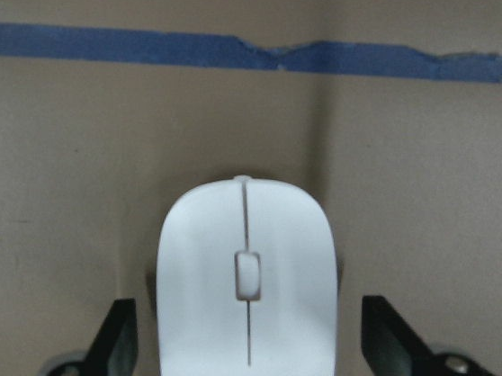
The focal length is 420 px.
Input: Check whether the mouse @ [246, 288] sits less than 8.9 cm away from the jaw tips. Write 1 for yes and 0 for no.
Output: 1
